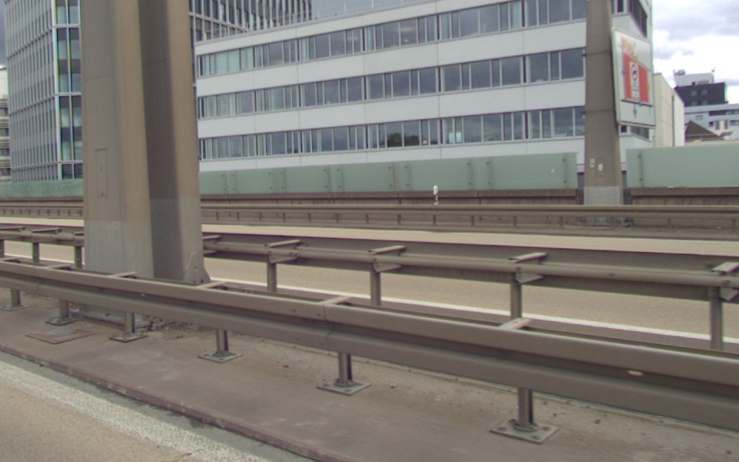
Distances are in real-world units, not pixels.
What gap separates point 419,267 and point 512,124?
4186 centimetres

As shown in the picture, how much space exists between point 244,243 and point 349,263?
114 cm

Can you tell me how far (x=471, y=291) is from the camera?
7.99 m

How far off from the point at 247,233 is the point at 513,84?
135 ft

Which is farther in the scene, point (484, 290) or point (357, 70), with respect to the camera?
point (357, 70)

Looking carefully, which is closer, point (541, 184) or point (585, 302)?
point (585, 302)

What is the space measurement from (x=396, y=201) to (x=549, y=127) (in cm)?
2514

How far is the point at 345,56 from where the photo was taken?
51.4 metres

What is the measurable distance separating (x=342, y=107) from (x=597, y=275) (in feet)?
157

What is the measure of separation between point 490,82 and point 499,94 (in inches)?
335

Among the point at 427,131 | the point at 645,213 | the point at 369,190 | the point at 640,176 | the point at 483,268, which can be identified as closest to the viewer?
the point at 483,268

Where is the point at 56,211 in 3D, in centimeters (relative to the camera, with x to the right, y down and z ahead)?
(-1899, -111, 3888)

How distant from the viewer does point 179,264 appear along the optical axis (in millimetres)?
7081

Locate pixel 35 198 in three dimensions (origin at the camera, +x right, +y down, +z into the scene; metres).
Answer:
(-21.17, -1.92, 40.45)

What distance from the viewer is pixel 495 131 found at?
179ft

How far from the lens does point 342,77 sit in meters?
51.7

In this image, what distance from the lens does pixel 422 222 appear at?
22.2 metres

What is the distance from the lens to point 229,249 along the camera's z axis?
7322mm

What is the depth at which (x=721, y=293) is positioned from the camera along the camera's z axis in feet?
14.5

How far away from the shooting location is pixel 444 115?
48.3m

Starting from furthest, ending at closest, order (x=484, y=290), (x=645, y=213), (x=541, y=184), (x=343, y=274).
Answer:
1. (x=541, y=184)
2. (x=645, y=213)
3. (x=343, y=274)
4. (x=484, y=290)

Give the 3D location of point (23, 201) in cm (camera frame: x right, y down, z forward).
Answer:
(-2276, -182, 4186)

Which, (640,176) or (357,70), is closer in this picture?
(640,176)
